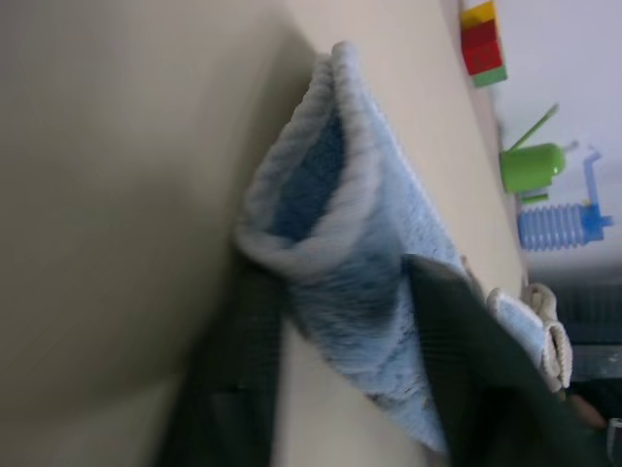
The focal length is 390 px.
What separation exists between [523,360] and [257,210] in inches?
2.45

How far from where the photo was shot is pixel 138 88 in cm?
7.4

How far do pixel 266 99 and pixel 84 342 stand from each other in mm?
70

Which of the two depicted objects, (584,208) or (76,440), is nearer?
(76,440)

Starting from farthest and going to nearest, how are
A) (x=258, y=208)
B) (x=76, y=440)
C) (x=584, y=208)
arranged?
(x=584, y=208), (x=258, y=208), (x=76, y=440)

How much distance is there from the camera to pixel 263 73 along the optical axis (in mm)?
101

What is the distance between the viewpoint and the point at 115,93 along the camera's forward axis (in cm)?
7.1

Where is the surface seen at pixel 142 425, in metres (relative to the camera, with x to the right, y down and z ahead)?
(-0.031, 0.035, 0.070)

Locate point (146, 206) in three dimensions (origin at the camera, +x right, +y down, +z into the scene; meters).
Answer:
(-0.032, -0.006, 0.075)

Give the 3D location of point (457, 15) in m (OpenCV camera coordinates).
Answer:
(0.176, -0.265, 0.454)

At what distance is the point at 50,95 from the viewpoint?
64 millimetres

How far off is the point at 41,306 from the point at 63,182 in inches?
0.83

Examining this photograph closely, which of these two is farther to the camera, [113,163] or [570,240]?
[570,240]

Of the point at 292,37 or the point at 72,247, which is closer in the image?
the point at 72,247

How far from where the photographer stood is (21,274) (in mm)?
59

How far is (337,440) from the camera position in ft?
0.34

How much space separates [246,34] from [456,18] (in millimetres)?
442

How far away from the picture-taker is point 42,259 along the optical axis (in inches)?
2.42

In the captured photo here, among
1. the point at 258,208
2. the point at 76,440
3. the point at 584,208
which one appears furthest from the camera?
the point at 584,208

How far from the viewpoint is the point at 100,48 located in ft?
0.23

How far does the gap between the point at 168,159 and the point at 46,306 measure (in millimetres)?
34

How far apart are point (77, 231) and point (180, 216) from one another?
0.062ft

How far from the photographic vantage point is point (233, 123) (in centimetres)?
9.1
